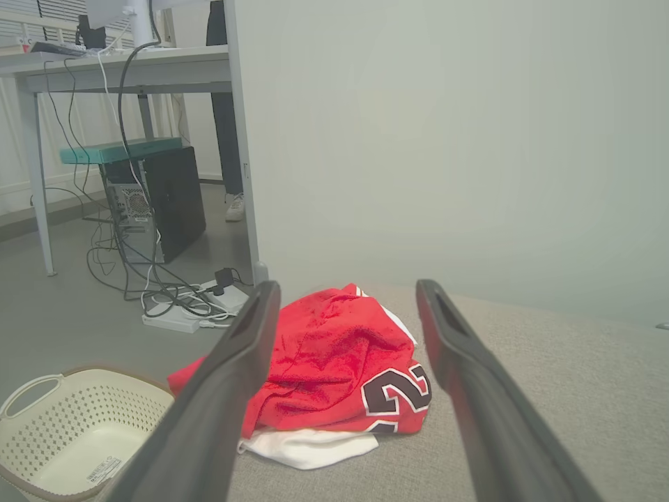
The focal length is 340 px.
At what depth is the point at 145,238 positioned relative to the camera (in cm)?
158.6

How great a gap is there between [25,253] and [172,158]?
100.8 cm

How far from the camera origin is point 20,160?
2173mm

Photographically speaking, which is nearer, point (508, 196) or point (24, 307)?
point (508, 196)

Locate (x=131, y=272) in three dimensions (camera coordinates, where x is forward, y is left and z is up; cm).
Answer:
(161.4, 94.0, -10.3)

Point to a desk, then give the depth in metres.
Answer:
[118,69], 0.972 metres

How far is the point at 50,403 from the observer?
76.0 cm

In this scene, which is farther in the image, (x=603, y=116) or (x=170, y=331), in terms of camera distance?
(x=170, y=331)

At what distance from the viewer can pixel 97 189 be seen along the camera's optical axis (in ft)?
8.082

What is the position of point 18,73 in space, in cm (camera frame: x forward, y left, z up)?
(119.4, 108.7, 61.1)

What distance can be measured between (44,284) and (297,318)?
1.713 m

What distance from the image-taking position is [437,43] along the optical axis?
64.6cm

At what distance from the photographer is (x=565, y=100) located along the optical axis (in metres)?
0.596

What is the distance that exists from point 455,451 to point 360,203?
0.620 metres

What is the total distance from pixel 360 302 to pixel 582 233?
0.570m

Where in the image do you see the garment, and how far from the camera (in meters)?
(341, 369), 0.306 meters

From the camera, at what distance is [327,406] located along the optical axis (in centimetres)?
28.4

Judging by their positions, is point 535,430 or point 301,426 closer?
point 535,430

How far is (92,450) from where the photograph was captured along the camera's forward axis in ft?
2.561

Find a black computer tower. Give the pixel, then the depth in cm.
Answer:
(166,203), 167.1 cm
